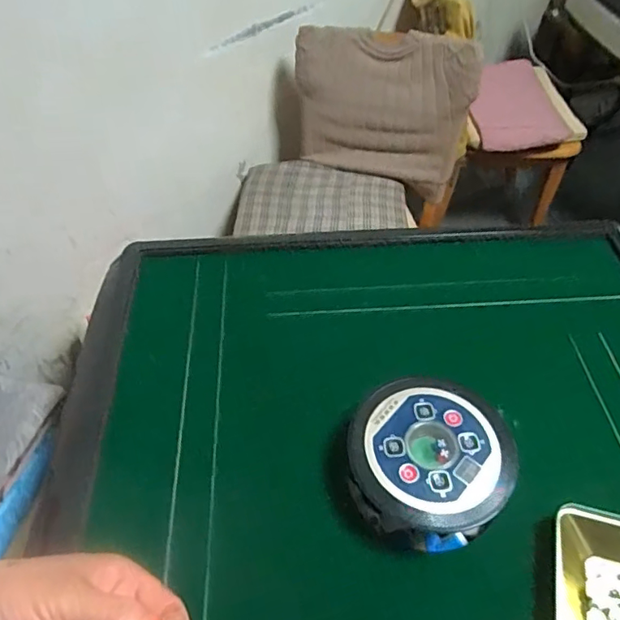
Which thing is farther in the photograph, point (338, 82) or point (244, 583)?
point (338, 82)

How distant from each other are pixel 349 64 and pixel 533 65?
925mm

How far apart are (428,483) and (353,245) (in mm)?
456

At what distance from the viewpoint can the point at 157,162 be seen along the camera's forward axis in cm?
117.2

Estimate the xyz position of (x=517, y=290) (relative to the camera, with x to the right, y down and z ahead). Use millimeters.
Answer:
(335, -32, 855)

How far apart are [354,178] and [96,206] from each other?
61.4 cm

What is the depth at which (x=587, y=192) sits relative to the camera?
2290mm

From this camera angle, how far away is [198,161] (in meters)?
1.284

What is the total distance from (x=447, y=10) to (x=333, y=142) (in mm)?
418

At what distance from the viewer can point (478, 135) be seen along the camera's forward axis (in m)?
1.591

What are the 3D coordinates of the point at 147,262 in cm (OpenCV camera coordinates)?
(-27.3, -8.0, 88.8)

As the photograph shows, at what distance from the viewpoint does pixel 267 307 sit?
85.2 centimetres

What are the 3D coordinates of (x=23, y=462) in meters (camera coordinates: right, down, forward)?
(-0.496, 0.264, 0.915)

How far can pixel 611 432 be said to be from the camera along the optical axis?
2.684 ft

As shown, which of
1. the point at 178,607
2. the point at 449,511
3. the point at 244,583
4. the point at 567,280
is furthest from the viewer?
the point at 567,280

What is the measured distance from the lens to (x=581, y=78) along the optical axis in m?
2.138

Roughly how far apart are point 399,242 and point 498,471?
460 millimetres

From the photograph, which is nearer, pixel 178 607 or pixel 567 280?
pixel 178 607

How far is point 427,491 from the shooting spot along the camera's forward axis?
58.9cm

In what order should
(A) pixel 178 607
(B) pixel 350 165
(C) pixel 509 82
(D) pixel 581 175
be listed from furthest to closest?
1. (D) pixel 581 175
2. (C) pixel 509 82
3. (B) pixel 350 165
4. (A) pixel 178 607

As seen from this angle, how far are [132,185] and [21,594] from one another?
3.311 feet

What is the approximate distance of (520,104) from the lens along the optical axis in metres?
1.635
